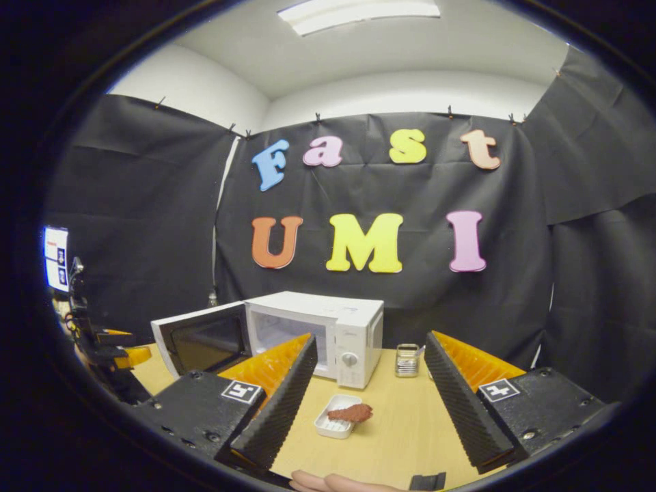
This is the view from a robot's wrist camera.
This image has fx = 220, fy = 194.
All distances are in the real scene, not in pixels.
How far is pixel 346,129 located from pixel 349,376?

About 132.7 cm.

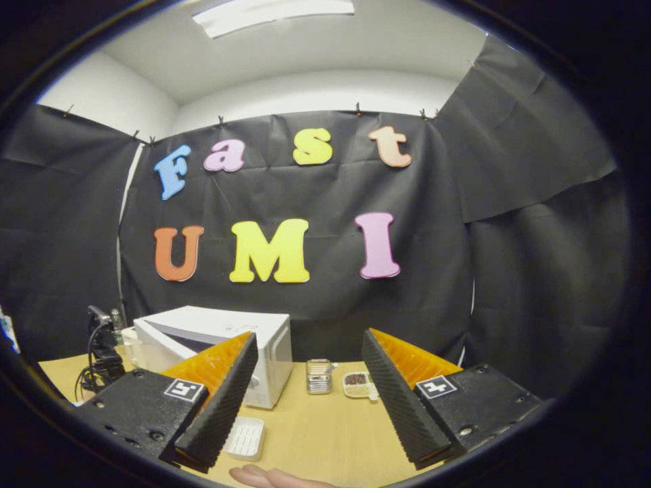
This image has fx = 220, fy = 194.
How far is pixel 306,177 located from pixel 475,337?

About 109.1 cm.

